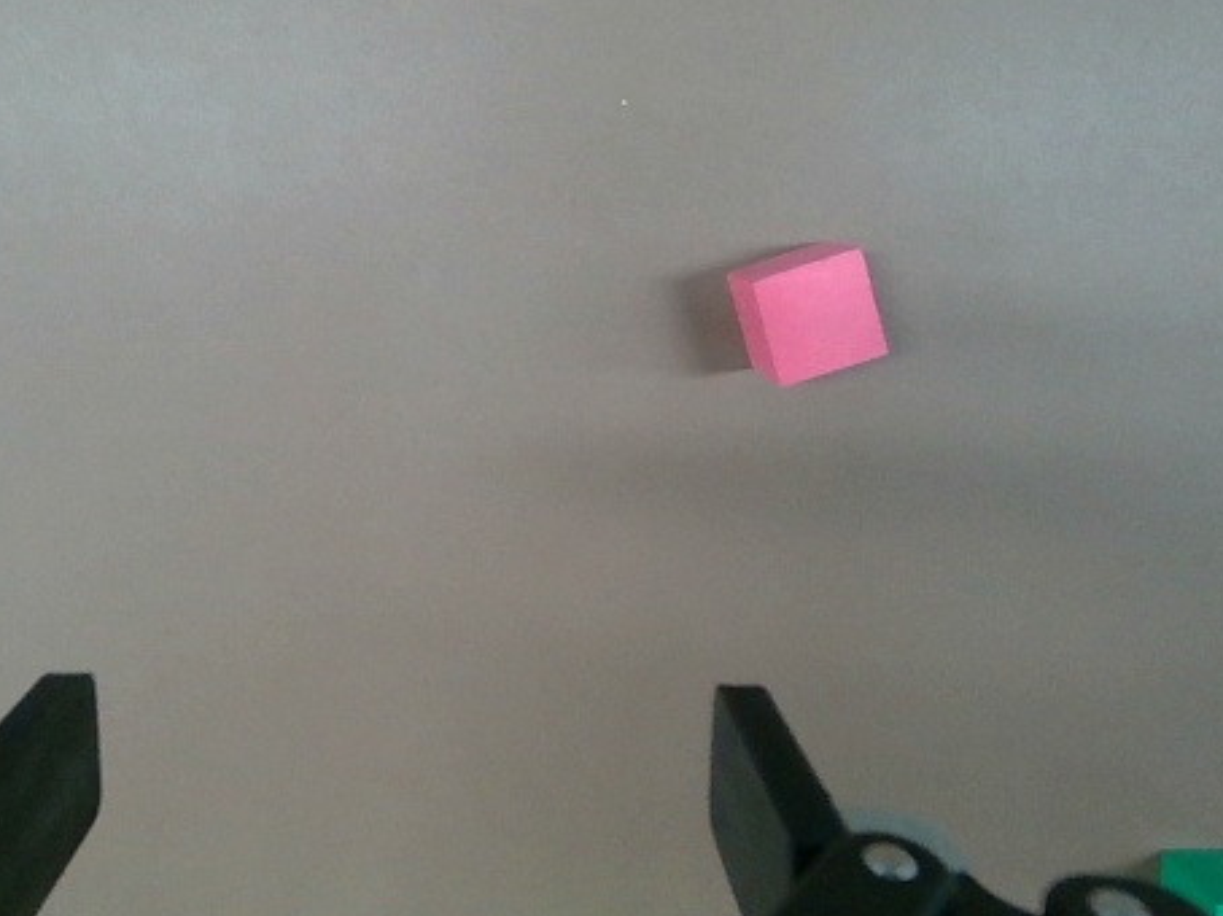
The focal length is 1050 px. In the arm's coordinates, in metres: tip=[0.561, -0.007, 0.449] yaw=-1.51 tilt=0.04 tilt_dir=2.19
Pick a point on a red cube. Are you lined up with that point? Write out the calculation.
Red cube: pixel (809, 311)
Spot straight below the gripper: (480, 370)
Offset right in the picture: about 0.175 m
Offset up in the picture: about 0.036 m
Picture right, in the arm's axes = (cos(yaw), sin(yaw)) = (cos(-1.51), sin(-1.51)) = (0.061, -0.998)
Picture up, in the arm's axes = (-sin(yaw), cos(yaw)) = (0.998, 0.061)
Move = offset right * picture right + offset up * picture up = 0.175 * (0.061, -0.998) + 0.036 * (0.998, 0.061) = (0.047, -0.172) m
Goal = tip + move = (0.561, -0.007) + (0.047, -0.172) = (0.608, -0.179) m
Distance to move = sqrt(0.047^2 + (-0.172)^2) = 0.178 m
Lined up (within 0.02 m)? 0.178 >= 0.02, so no
